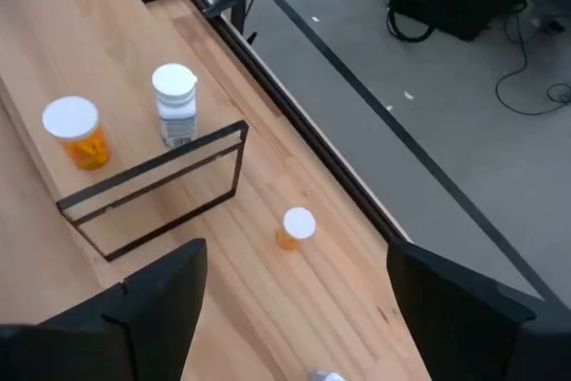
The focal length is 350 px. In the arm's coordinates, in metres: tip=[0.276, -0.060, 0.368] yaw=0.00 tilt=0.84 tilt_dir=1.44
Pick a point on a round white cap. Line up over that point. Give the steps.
Round white cap: at (298, 218)
Where the gripper would land: (233, 340)
Offset right in the image: about 0.077 m
Offset up in the image: about 0.149 m
Image right, in the arm's axes = (cos(yaw), sin(yaw)) = (cos(0.00), sin(0.00)) = (1.000, 0.000)
Image up, in the arm's axes = (-sin(yaw), cos(yaw)) = (0.000, 1.000)
Move = offset right * image right + offset up * image up = 0.077 * (1.000, 0.000) + 0.149 * (0.000, 1.000) = (0.077, 0.149) m
Goal = tip + move = (0.276, -0.060) + (0.077, 0.149) = (0.353, 0.089) m
Length of the move = sqrt(0.077^2 + 0.149^2) = 0.168 m
Lined up already (within 0.02 m)? 0.168 >= 0.02, so no
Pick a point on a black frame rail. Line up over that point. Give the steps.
Black frame rail: at (100, 186)
Where the gripper would land: (233, 340)
Offset right in the image: about -0.139 m
Offset up in the image: about 0.115 m
Image right, in the arm's axes = (cos(yaw), sin(yaw)) = (cos(0.00), sin(0.00)) = (1.000, 0.000)
Image up, in the arm's axes = (-sin(yaw), cos(yaw)) = (0.000, 1.000)
Move = offset right * image right + offset up * image up = -0.139 * (1.000, 0.000) + 0.115 * (0.000, 1.000) = (-0.139, 0.115) m
Goal = tip + move = (0.276, -0.060) + (-0.139, 0.115) = (0.137, 0.055) m
Length of the move = sqrt((-0.139)^2 + 0.115^2) = 0.180 m
Lined up already (within 0.02 m)? 0.180 >= 0.02, so no
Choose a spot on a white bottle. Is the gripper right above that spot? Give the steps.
White bottle: at (173, 78)
Where the gripper would land: (233, 340)
Offset right in the image: about -0.080 m
Offset up in the image: about 0.209 m
Image right, in the arm's axes = (cos(yaw), sin(yaw)) = (cos(0.00), sin(0.00)) = (1.000, 0.000)
Image up, in the arm's axes = (-sin(yaw), cos(yaw)) = (0.000, 1.000)
Move = offset right * image right + offset up * image up = -0.080 * (1.000, 0.000) + 0.209 * (0.000, 1.000) = (-0.080, 0.209) m
Goal = tip + move = (0.276, -0.060) + (-0.080, 0.209) = (0.196, 0.149) m
Length of the move = sqrt((-0.080)^2 + 0.209^2) = 0.224 m
Lined up (within 0.02 m)? 0.224 >= 0.02, so no
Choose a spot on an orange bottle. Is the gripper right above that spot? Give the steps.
Orange bottle: at (71, 112)
Where the gripper would land: (233, 340)
Offset right in the image: about -0.166 m
Offset up in the image: about 0.169 m
Image right, in the arm's axes = (cos(yaw), sin(yaw)) = (cos(0.00), sin(0.00)) = (1.000, 0.000)
Image up, in the arm's axes = (-sin(yaw), cos(yaw)) = (0.000, 1.000)
Move = offset right * image right + offset up * image up = -0.166 * (1.000, 0.000) + 0.169 * (0.000, 1.000) = (-0.166, 0.169) m
Goal = tip + move = (0.276, -0.060) + (-0.166, 0.169) = (0.110, 0.109) m
Length of the move = sqrt((-0.166)^2 + 0.169^2) = 0.237 m
Lined up (within 0.02 m)? 0.237 >= 0.02, so no
